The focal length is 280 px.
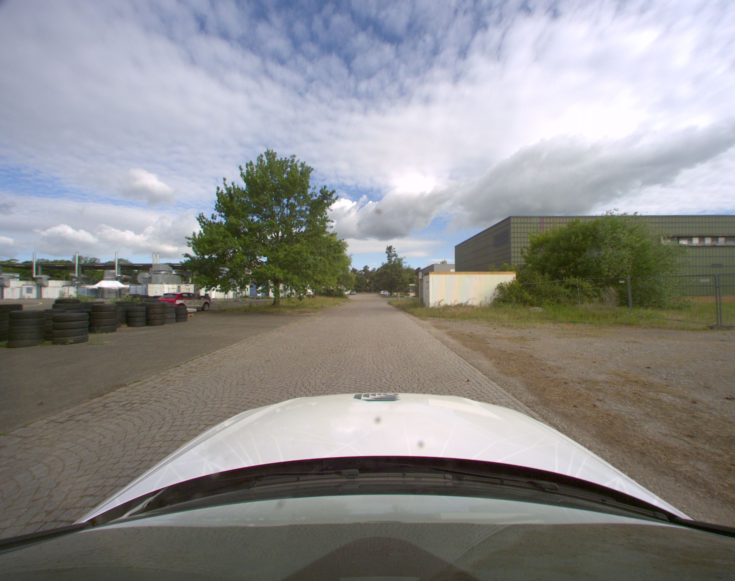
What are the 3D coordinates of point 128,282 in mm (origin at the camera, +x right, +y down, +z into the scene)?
(-51480, -1224, 58006)

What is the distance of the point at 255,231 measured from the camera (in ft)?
57.9

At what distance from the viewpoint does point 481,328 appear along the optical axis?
430 inches

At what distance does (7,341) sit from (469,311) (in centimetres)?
1734

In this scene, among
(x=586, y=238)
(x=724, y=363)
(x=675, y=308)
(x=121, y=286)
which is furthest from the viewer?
(x=121, y=286)

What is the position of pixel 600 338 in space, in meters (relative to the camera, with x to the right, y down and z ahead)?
(6.99, 1.50, 8.44)

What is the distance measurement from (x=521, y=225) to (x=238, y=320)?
3269 centimetres

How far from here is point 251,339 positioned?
892 centimetres

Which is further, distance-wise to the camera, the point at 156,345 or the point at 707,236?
the point at 707,236

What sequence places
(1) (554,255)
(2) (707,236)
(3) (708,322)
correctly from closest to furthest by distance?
(3) (708,322) → (1) (554,255) → (2) (707,236)

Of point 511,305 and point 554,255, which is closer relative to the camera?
point 511,305

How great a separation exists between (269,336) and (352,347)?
11.8 ft

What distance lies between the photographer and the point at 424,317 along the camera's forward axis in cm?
1597

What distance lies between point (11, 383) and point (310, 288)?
49.3 feet

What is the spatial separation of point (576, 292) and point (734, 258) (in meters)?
33.9

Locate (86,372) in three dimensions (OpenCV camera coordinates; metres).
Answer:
(-5.42, 1.56, 5.21)

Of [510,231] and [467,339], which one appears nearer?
[467,339]

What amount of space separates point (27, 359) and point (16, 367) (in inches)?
30.9

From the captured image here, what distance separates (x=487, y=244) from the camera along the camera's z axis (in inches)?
1604

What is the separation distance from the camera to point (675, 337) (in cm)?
842

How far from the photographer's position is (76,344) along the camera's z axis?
7713 mm

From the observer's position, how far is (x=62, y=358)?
20.1 ft

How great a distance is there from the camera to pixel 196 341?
8451 millimetres
